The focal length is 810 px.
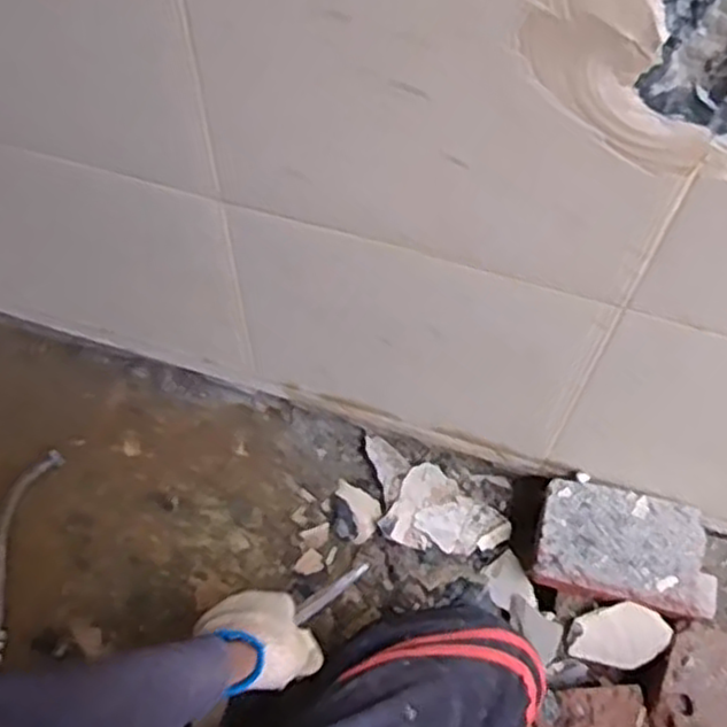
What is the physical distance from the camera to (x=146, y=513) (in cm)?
91.3

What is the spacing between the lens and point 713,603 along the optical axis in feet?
2.690

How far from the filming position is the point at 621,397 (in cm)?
70.9

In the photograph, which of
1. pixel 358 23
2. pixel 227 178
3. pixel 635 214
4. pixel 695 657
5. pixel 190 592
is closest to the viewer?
pixel 358 23

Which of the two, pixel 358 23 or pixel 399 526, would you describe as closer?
pixel 358 23

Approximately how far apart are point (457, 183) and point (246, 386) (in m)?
0.440

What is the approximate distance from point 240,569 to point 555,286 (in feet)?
1.557

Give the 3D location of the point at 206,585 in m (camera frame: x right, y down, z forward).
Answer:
(-0.169, 0.238, 0.867)

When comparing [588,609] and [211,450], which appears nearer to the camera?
[588,609]

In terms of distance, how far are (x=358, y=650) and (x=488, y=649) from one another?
0.110 m

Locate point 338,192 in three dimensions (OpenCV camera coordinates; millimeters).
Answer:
(-19, -129, 614)

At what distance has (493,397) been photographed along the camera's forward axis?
31.11 inches

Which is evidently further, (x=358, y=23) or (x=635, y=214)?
(x=635, y=214)

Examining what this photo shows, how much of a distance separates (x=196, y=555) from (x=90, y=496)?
142 millimetres

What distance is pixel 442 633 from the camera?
71.4 centimetres

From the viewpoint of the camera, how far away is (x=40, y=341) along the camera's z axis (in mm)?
977

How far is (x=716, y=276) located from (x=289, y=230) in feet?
1.054

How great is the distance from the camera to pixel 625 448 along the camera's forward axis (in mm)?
788

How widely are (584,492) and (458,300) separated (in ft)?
0.939

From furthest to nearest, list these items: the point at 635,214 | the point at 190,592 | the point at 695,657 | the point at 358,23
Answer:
the point at 190,592, the point at 695,657, the point at 635,214, the point at 358,23

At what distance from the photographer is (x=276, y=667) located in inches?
25.27

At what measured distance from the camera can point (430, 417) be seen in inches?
34.11

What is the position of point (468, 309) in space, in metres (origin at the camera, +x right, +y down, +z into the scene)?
(0.087, -0.045, 0.682)
